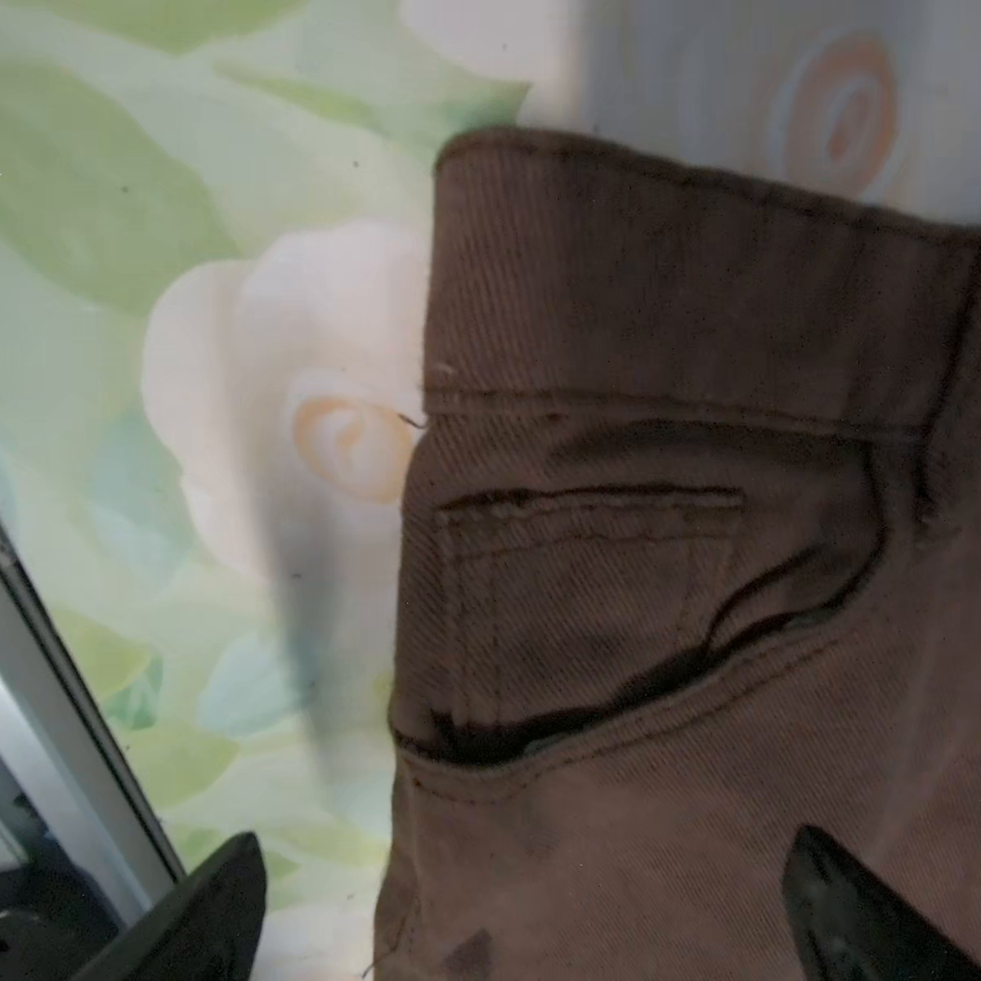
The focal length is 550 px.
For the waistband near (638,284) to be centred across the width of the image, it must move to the left.
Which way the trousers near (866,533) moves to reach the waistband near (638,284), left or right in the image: left.
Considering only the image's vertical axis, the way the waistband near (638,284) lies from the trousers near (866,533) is up.
